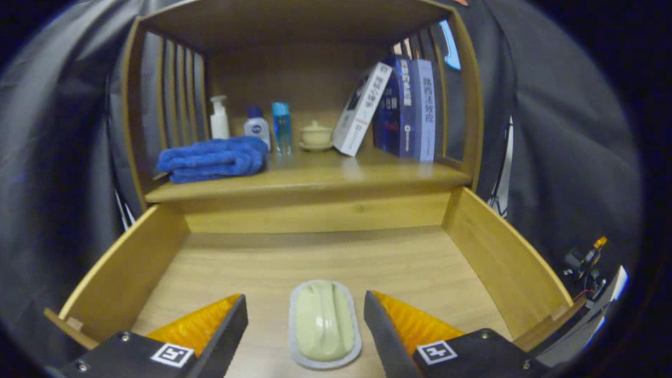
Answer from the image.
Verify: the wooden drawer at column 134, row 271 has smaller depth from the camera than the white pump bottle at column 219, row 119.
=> Yes.
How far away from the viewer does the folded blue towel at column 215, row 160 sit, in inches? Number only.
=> 12.8
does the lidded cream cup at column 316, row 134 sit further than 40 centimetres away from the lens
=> Yes.
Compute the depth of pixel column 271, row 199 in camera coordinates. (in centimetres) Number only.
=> 36.4
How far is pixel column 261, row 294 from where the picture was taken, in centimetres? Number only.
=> 26.0
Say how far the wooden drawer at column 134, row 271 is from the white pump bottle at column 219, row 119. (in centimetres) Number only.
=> 43.8
